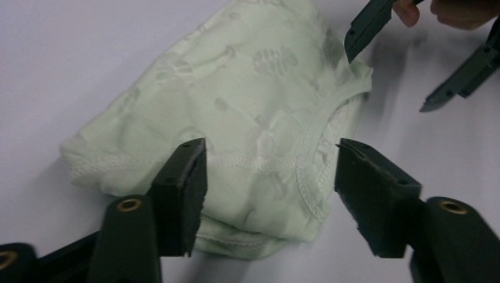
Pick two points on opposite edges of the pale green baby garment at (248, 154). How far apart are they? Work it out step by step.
True size ≈ 13.0 cm
Opposite edges: (160, 56), (318, 231)
Size in pixels = √((318 - 160)² + (231 - 56)²) = 236 px
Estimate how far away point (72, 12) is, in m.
0.164
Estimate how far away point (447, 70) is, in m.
0.245
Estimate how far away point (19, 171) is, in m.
0.117
